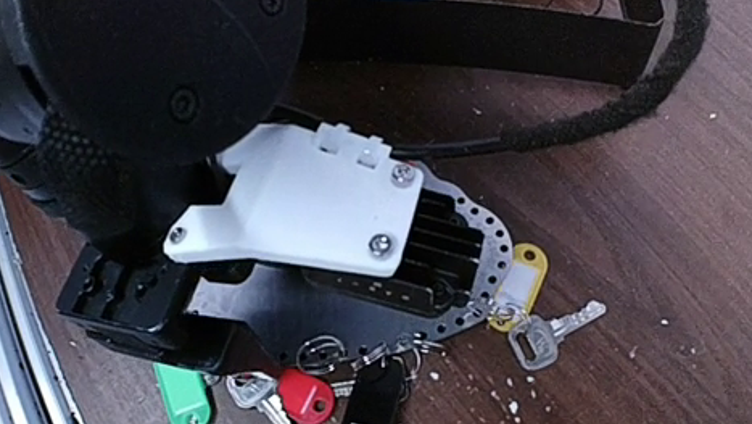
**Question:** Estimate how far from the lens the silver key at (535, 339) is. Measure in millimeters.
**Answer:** 245 millimeters

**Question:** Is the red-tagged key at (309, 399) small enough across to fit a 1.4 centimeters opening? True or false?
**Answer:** False

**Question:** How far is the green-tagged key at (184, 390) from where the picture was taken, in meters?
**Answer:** 0.260 meters

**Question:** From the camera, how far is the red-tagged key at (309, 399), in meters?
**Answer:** 0.249 meters

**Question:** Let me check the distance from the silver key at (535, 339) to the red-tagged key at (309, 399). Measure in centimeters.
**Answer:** 11.0 centimeters

